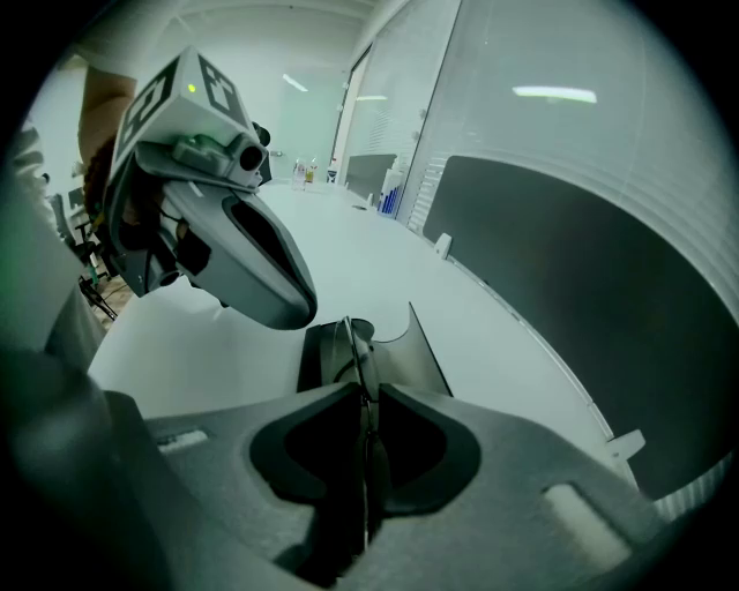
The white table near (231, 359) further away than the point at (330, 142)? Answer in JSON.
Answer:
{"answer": false}
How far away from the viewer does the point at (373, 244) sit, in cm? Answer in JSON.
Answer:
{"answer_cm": 39}
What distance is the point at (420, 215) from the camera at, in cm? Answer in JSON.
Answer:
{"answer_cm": 51}
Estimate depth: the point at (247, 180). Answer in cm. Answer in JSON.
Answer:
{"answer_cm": 9}
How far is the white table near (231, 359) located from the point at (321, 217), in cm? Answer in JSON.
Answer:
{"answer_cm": 45}
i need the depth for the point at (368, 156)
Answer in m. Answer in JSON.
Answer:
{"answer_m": 0.79}
